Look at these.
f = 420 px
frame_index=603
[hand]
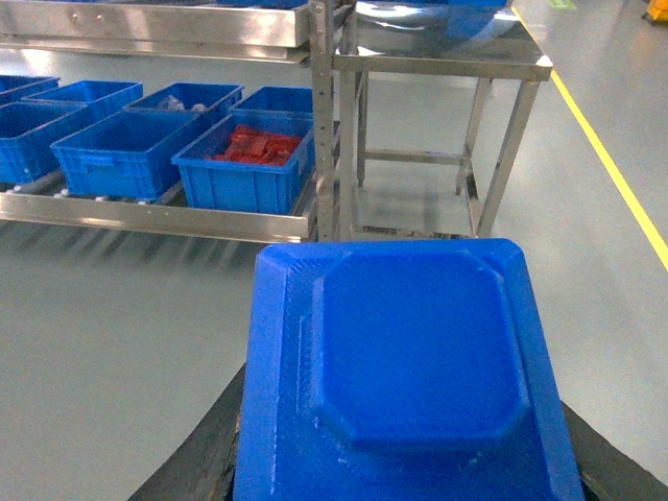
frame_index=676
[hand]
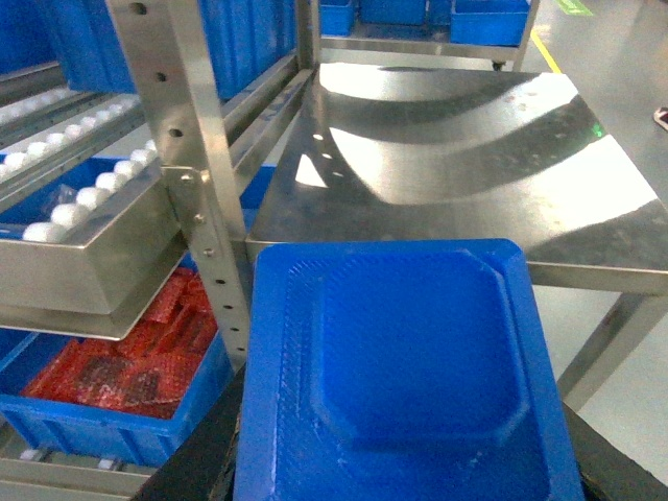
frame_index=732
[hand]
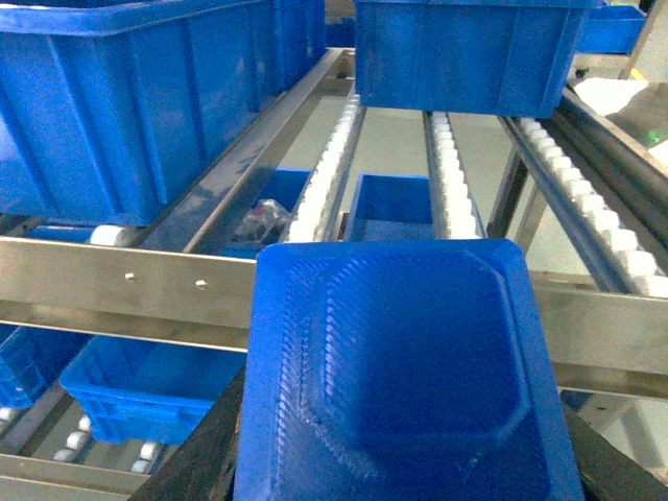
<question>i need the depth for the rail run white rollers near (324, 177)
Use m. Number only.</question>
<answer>0.5</answer>
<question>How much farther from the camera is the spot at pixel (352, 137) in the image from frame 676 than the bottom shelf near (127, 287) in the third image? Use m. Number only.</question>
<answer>0.4</answer>
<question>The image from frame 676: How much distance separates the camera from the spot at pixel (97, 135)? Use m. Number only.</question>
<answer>0.6</answer>
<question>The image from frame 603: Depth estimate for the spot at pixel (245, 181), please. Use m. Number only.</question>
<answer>1.2</answer>
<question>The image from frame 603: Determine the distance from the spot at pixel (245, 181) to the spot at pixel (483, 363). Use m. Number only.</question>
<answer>1.2</answer>
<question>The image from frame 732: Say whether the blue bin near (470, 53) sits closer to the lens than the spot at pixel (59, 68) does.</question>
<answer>no</answer>
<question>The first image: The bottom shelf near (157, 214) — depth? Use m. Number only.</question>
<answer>1.3</answer>
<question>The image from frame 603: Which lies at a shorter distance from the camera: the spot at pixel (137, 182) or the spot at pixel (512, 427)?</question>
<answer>spot at pixel (512, 427)</answer>
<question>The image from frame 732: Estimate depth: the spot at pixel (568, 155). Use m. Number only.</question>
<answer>0.6</answer>
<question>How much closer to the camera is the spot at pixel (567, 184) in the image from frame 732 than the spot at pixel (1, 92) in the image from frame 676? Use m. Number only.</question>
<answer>0.2</answer>
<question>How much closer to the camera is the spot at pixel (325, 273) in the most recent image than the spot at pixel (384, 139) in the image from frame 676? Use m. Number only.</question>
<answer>0.6</answer>
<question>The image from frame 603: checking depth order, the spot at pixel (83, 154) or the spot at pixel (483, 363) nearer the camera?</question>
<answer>spot at pixel (483, 363)</answer>
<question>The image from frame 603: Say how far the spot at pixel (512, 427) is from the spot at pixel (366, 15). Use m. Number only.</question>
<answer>1.6</answer>
